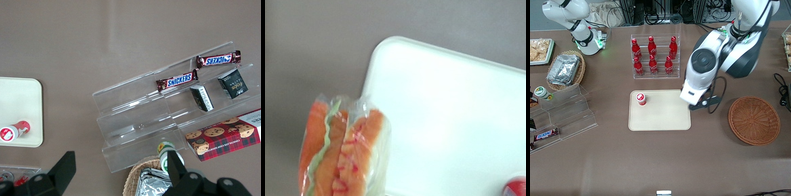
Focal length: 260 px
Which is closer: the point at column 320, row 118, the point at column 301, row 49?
the point at column 320, row 118
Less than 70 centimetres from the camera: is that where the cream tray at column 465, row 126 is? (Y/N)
Y
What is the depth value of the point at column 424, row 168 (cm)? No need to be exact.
45 centimetres
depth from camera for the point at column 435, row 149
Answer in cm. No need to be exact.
44 centimetres
